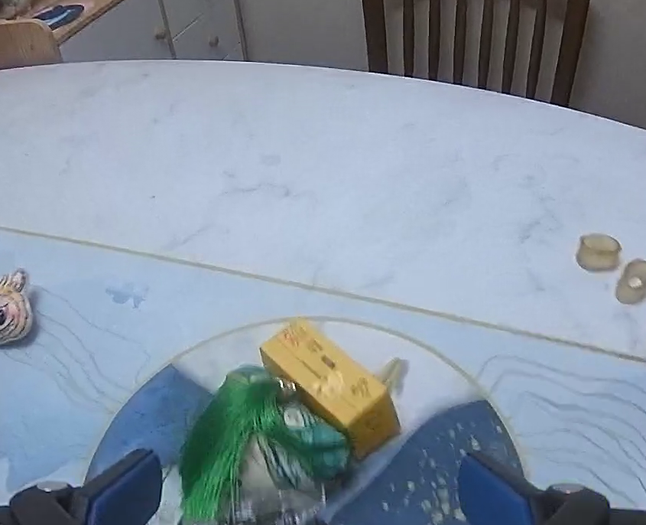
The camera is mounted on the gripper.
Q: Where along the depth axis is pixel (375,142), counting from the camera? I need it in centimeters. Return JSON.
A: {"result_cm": 49.4}
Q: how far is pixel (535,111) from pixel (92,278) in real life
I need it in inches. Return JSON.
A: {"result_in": 16.9}
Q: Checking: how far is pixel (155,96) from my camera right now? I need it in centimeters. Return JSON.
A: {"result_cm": 60.1}
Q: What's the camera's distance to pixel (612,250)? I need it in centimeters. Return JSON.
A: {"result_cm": 36.4}
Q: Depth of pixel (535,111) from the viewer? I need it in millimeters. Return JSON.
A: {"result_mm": 521}
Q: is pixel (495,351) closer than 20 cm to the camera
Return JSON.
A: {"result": false}
